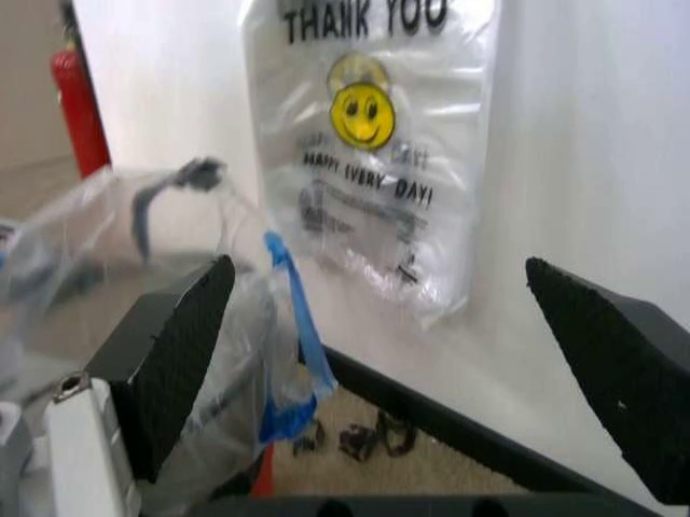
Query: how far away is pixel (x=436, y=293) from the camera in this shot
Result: 37 centimeters, roughly.
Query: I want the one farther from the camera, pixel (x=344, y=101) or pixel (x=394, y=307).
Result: Pixel (x=394, y=307), it's more distant.
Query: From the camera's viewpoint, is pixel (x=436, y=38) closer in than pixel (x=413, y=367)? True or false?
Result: True.
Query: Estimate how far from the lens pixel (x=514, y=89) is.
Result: 35 centimeters from the camera.
